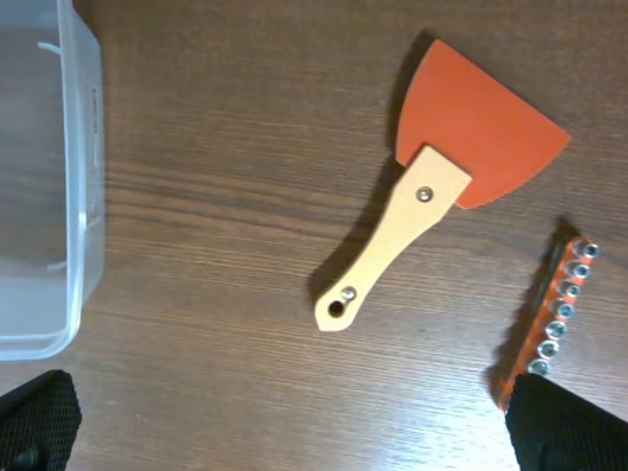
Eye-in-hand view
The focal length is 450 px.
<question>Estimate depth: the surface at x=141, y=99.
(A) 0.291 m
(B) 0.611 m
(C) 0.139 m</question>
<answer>(A) 0.291 m</answer>
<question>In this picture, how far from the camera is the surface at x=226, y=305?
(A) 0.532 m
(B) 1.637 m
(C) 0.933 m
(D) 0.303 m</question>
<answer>(D) 0.303 m</answer>
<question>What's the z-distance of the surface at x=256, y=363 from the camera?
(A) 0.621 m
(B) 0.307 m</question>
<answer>(B) 0.307 m</answer>
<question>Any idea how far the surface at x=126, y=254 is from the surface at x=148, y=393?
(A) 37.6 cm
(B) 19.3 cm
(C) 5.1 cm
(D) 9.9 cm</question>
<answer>(D) 9.9 cm</answer>
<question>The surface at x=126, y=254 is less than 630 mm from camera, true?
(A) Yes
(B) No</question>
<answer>(A) Yes</answer>
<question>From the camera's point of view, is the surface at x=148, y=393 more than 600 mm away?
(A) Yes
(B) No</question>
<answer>(B) No</answer>
